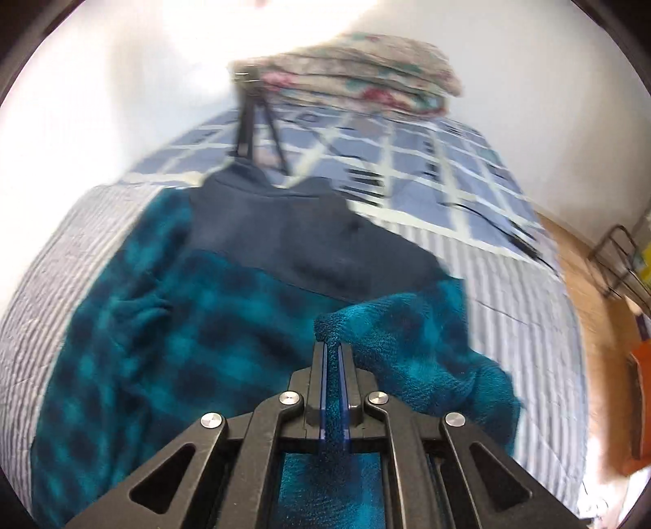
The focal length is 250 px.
deeper object, pixel [311, 263] vs pixel [512, 132] - Pixel [512, 132].
3D distance between pixel [461, 130] and pixel [313, 154] - 0.83 m.
3D dist pixel [311, 263] to pixel [409, 97] - 0.75 m.
depth reading for pixel [283, 186] - 0.38 m.
pixel [409, 97] distance from viewpoint - 0.63 m.
camera-to-pixel [461, 130] distance - 0.84 m.
